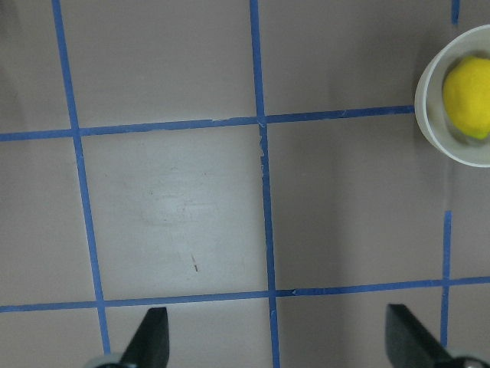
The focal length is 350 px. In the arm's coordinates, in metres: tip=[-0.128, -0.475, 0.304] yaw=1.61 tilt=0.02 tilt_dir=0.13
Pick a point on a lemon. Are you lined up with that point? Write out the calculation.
Lemon: pixel (467, 103)
Going straight down, the gripper lands at: (257, 197)
Gap right in the image ≈ 0.236 m
Gap up in the image ≈ 0.113 m
Image right, in the arm's axes = (cos(yaw), sin(yaw)) = (cos(1.61), sin(1.61)) = (-0.039, 0.999)
Image up, in the arm's axes = (-sin(yaw), cos(yaw)) = (-0.999, -0.039)
Move = gap right * image right + gap up * image up = 0.236 * (-0.039, 0.999) + 0.113 * (-0.999, -0.039) = (-0.122, 0.231) m
New position = tip + move = (-0.128, -0.475) + (-0.122, 0.231) = (-0.250, -0.244) m
Distance to move = sqrt((-0.122)^2 + 0.231^2) = 0.261 m
Lined up (within 0.02 m)? 0.261 >= 0.02, so no
